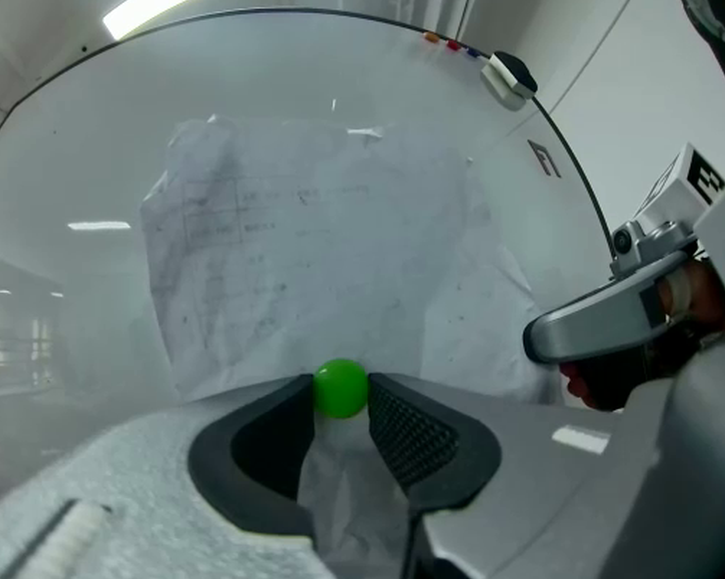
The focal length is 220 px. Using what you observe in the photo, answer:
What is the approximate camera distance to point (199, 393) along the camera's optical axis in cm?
8.8

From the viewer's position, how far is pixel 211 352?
0.092 metres

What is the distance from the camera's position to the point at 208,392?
8.9 centimetres

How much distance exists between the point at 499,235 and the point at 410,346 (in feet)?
0.390

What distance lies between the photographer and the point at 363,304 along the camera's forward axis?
0.387ft

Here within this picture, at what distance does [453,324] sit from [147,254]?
7.28 inches

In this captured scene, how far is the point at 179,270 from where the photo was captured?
9.0 cm

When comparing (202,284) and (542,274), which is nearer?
(202,284)

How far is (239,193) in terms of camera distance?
4.04 inches

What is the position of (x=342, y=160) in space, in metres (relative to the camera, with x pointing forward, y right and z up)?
(0.124, -0.012, 0.082)

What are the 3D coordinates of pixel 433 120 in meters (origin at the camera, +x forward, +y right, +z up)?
(0.173, 0.072, 0.163)

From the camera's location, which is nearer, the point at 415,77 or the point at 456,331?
the point at 456,331

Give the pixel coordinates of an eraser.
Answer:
(508,75)

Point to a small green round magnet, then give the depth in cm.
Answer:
(342, 388), 10.5 cm

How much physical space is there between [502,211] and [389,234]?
12.0 centimetres

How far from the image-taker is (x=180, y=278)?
0.090m

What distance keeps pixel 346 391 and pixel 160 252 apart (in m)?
0.124

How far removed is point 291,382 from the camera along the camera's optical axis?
0.312ft

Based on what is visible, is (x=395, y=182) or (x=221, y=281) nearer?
(x=221, y=281)
